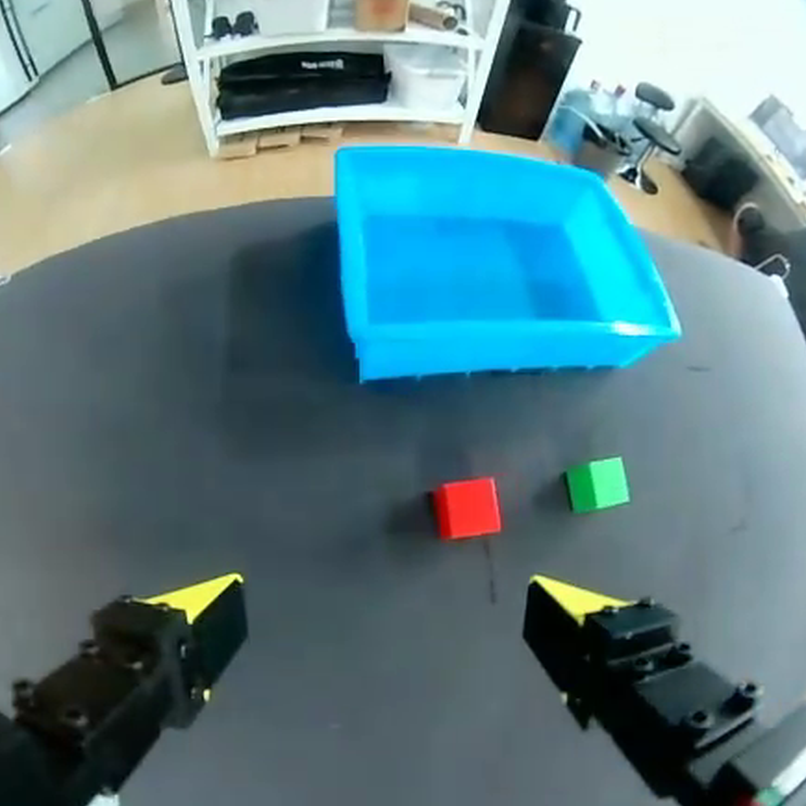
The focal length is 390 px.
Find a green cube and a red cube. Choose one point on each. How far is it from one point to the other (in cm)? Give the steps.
Green cube: at (595, 482), depth ≈ 21.7 cm
Red cube: at (464, 504), depth ≈ 20.8 cm
Gap in the image plane ≈ 8.9 cm
Depth gap = 21.7 - 20.8 = 0.9 cm
Straight-line distance = √(gap in the image plane² + depth gap²) = √(8.9² + 0.9²) = 8.9 cm
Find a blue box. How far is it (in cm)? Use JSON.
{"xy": [488, 260], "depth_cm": 28.5}
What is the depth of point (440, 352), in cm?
22.0
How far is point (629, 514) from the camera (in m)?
0.244
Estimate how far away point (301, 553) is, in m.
0.222
